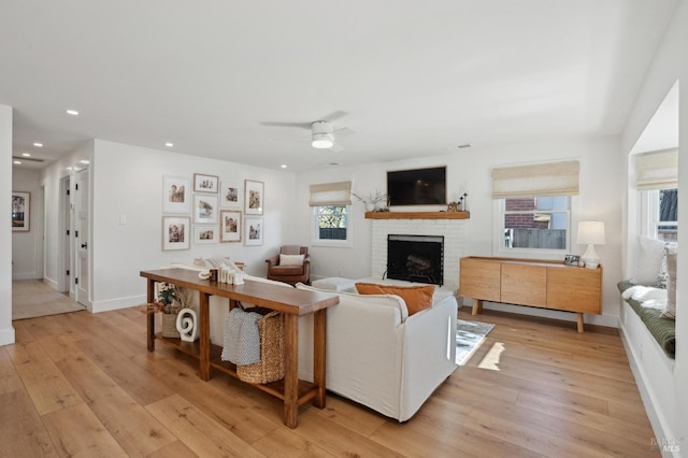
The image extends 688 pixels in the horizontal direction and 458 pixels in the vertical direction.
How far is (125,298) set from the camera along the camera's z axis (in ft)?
15.9

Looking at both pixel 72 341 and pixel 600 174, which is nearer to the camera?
pixel 72 341

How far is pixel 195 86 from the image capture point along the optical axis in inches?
111

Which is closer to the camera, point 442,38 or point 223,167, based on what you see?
point 442,38

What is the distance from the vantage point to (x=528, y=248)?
15.5ft

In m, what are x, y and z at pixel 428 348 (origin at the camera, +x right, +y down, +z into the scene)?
(0.57, 0.81, 2.28)

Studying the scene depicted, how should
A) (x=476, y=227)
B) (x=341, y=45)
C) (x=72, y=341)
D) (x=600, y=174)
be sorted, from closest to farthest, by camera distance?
(x=341, y=45) < (x=72, y=341) < (x=600, y=174) < (x=476, y=227)

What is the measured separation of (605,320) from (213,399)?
178 inches

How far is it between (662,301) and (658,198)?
156 cm

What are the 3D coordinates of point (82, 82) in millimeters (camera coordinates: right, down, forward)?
(-2145, -1203, 2758)

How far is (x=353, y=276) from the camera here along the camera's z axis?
649cm

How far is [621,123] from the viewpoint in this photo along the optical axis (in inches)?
144

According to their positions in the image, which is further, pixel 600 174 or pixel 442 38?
pixel 600 174

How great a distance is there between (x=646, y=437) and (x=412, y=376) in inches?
54.4

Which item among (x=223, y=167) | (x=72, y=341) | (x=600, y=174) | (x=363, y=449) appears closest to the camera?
(x=363, y=449)

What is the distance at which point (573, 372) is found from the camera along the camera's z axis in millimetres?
2842

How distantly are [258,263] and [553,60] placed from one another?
571 centimetres

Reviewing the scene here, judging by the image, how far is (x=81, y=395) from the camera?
2391 millimetres

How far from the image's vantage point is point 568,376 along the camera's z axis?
2.76 meters

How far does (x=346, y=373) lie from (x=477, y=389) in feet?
3.46

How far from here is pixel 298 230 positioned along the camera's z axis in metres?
7.37

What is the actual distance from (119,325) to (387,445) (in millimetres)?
3616

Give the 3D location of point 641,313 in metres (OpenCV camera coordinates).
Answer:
(2.18, 0.62, 2.46)
